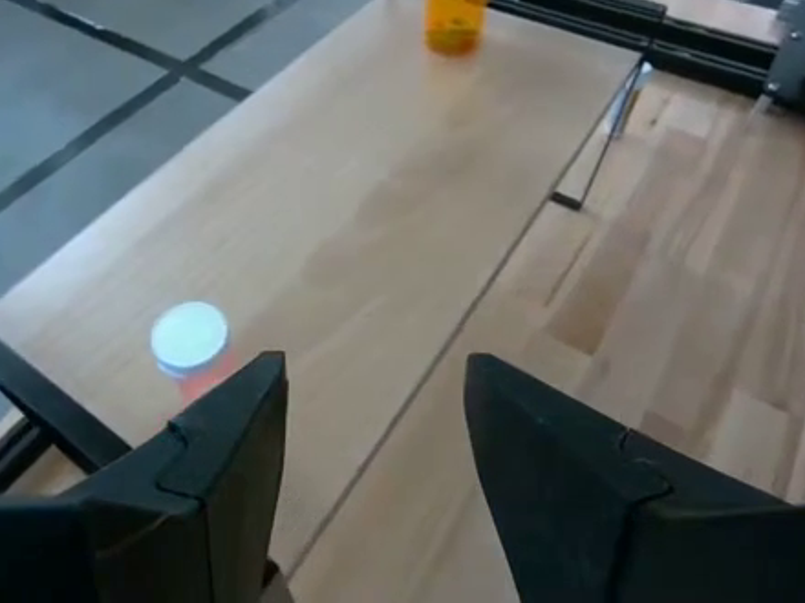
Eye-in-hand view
Does the white cap at 189,335 measure under 0.01 m across? Return a boolean.
false
Should the white cap at 189,335 go left or right if it is to be horizontally centred in this photo?
right
